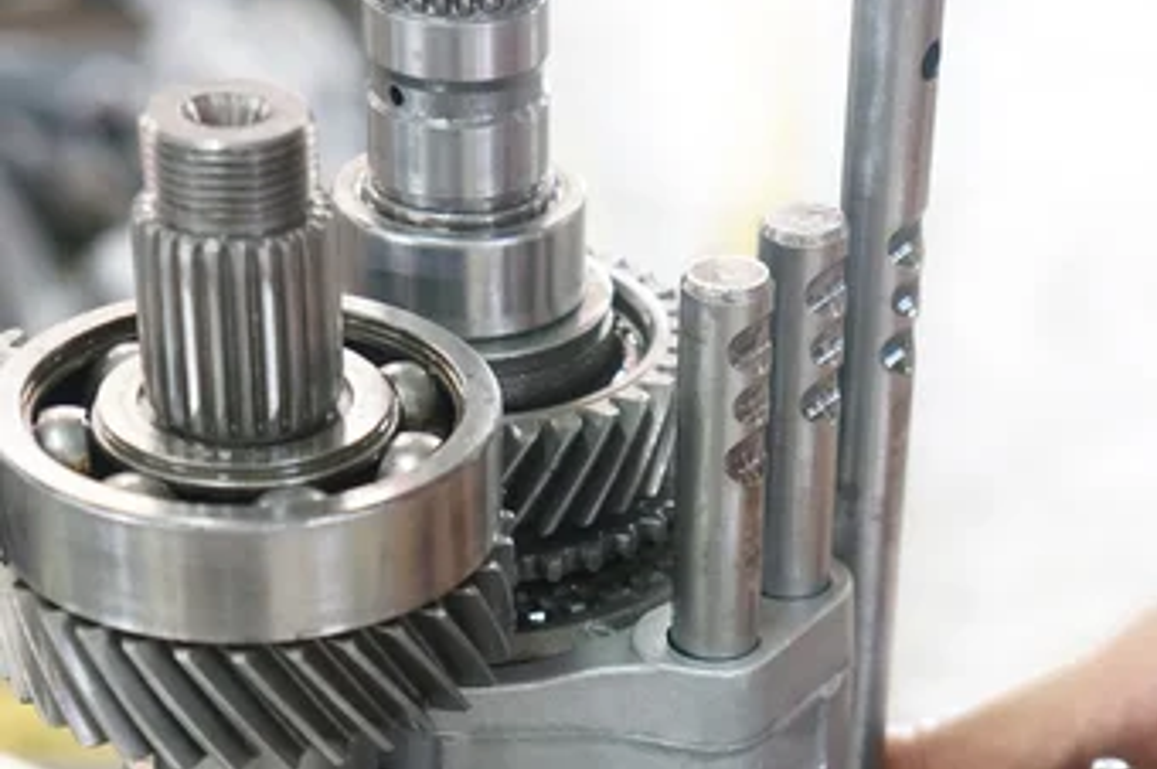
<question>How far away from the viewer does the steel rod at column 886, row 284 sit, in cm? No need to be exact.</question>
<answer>Approximately 64 cm.</answer>
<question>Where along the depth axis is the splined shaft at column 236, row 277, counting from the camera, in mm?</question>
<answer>About 529 mm from the camera.</answer>
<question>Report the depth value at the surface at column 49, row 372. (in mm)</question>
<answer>Approximately 564 mm.</answer>
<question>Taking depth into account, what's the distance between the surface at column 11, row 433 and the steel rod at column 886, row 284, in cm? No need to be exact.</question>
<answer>Roughly 16 cm.</answer>
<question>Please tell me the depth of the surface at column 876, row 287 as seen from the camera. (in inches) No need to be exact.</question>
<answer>Maybe 25 in.</answer>
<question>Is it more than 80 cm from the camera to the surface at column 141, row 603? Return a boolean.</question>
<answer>false</answer>
